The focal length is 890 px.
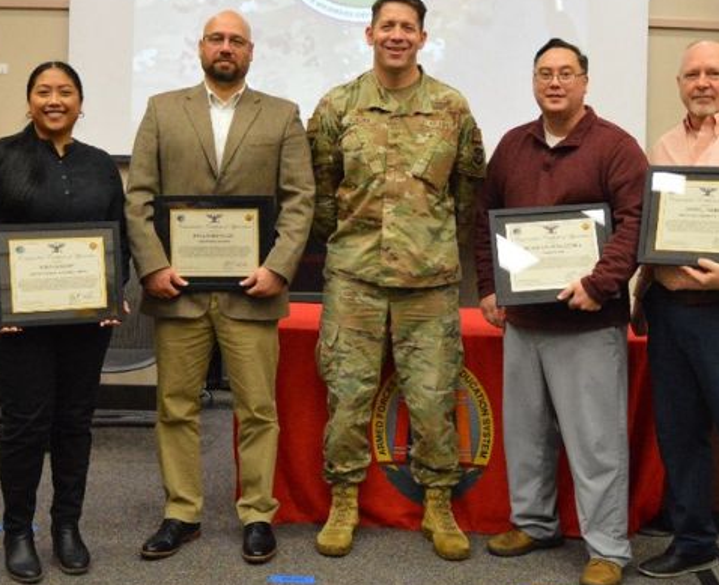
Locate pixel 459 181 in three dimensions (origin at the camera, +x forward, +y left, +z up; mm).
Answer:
(2847, -320, 356)

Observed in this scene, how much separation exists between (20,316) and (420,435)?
1.22m

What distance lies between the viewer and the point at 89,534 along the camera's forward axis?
9.60 feet

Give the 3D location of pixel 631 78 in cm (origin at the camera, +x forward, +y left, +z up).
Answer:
(461, -142, 112)

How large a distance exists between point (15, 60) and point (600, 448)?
382 centimetres

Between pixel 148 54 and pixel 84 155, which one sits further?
pixel 148 54

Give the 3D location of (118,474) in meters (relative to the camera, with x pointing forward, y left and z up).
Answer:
(3.67, 0.97, -0.74)

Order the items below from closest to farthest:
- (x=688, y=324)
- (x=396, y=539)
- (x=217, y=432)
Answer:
1. (x=688, y=324)
2. (x=396, y=539)
3. (x=217, y=432)

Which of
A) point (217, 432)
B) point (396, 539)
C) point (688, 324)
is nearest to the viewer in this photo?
point (688, 324)

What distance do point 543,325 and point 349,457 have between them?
2.49 ft

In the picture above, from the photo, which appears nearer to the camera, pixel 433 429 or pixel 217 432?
pixel 433 429

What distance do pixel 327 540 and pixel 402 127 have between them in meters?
1.28

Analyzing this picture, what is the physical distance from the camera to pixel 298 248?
268 centimetres

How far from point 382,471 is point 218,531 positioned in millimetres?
568

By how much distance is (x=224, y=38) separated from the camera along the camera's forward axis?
2.64 meters

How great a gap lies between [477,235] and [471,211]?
0.17 meters

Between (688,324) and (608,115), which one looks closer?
(688,324)

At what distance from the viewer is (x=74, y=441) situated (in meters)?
2.57

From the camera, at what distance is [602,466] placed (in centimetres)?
255

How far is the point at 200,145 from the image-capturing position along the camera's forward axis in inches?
105

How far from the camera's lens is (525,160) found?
8.62 feet

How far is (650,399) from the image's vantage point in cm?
288

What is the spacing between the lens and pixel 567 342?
2538mm
